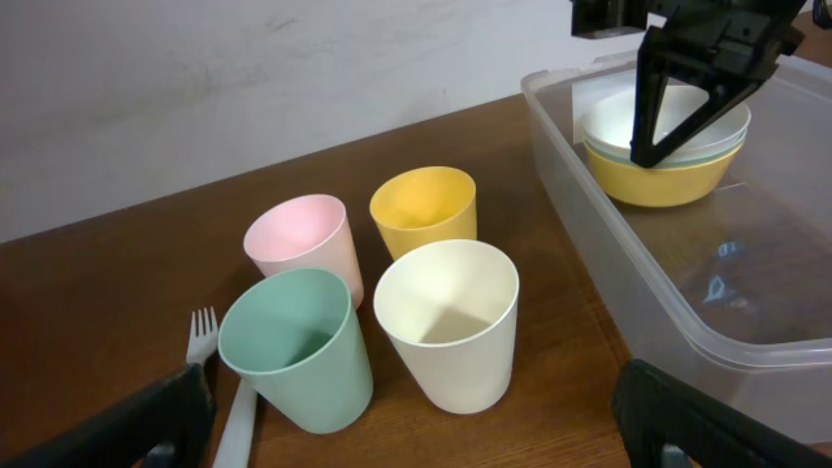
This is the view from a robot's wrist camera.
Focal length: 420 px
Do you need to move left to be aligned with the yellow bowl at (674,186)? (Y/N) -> N
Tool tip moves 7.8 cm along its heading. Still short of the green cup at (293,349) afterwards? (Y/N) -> Y
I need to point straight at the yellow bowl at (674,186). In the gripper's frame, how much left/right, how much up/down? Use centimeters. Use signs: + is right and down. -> [19.3, 3.4]
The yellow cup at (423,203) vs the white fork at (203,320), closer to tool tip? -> yellow cup
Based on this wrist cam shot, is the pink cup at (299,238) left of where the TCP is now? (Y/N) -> Y
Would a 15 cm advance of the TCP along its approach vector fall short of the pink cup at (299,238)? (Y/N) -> Y
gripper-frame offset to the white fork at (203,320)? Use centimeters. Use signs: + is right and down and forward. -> [-19.3, 16.2, 23.3]
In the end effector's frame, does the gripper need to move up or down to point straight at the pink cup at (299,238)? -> down
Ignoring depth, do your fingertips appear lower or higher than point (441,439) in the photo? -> higher
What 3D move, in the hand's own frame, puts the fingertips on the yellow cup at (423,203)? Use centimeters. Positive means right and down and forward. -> [0.4, 5.3, 24.3]
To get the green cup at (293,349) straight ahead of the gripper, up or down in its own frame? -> down
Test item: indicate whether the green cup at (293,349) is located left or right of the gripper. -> left
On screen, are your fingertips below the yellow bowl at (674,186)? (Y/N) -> Y
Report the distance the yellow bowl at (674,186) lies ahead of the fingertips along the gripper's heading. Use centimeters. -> 23.0
